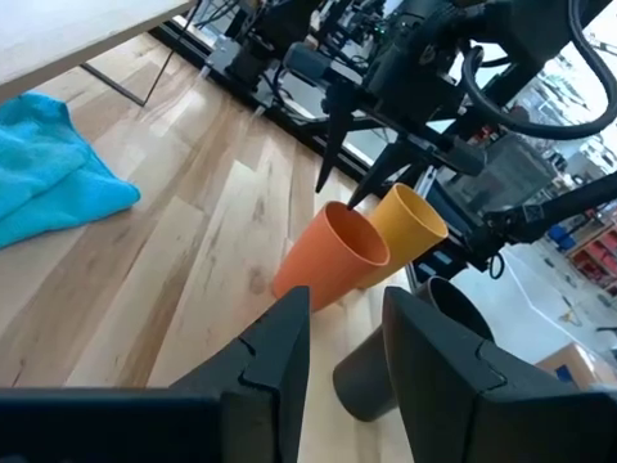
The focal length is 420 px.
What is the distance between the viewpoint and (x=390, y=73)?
32.2 centimetres

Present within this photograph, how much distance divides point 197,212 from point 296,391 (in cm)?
36.5

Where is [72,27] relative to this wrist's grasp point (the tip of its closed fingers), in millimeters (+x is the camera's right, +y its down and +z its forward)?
(-137, -128, 112)

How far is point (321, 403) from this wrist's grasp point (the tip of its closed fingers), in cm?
26.7

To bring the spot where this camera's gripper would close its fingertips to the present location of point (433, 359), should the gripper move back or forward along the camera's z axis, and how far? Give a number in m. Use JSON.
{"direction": "back", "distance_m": 0.036}

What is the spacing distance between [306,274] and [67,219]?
19.4cm

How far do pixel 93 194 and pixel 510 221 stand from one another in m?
0.765

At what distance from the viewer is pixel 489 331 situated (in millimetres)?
337

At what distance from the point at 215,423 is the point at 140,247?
0.333m

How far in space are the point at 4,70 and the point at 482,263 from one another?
2.993 ft

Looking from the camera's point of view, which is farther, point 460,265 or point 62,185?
point 460,265

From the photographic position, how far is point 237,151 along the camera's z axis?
57.5 cm

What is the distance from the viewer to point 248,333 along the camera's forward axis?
0.077 meters

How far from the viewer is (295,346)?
0.073 meters

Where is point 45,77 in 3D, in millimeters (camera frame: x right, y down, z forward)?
(-120, -70, 191)

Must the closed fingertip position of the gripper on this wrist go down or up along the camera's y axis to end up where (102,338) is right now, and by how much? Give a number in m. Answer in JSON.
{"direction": "down", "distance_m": 0.049}

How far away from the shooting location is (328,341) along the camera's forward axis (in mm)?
409

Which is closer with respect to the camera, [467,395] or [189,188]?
[467,395]

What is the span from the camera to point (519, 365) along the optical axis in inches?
2.58

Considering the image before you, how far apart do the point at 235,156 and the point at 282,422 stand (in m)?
0.522

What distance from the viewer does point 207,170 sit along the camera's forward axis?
492mm

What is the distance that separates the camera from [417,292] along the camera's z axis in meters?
0.333

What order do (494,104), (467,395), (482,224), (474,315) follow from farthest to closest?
1. (482,224)
2. (474,315)
3. (494,104)
4. (467,395)

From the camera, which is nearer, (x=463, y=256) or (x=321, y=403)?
(x=321, y=403)

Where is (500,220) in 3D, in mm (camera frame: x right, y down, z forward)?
(396, -23, 850)

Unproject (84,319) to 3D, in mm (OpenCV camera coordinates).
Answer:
(-144, 57, 267)

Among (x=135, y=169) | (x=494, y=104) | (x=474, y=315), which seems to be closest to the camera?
(x=494, y=104)
